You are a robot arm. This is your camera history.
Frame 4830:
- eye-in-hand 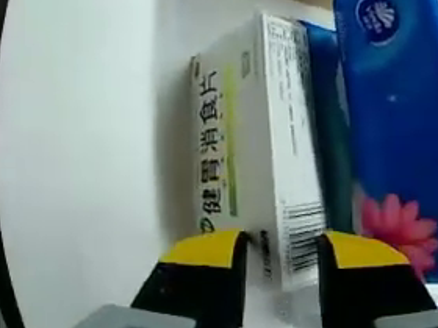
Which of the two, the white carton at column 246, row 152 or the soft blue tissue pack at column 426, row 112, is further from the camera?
the white carton
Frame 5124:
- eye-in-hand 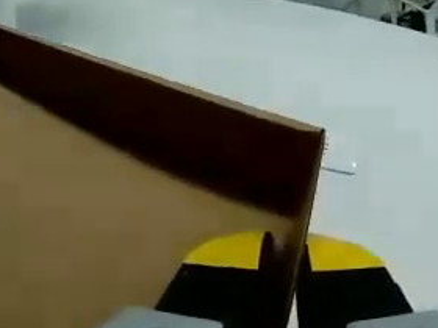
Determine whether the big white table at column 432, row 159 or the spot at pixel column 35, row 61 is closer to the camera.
the spot at pixel column 35, row 61
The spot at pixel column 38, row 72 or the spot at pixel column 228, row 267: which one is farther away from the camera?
the spot at pixel column 38, row 72
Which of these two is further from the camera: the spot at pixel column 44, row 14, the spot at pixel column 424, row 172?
the spot at pixel column 44, row 14
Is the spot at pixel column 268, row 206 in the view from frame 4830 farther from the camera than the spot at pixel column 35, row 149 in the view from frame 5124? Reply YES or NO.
NO
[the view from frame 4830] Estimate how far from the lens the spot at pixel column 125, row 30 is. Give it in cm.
16.1 cm
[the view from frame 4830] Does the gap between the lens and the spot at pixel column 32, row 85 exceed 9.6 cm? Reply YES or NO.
YES
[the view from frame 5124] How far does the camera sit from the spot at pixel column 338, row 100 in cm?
44.2 cm
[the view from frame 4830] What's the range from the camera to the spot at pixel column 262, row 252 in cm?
13.1 cm
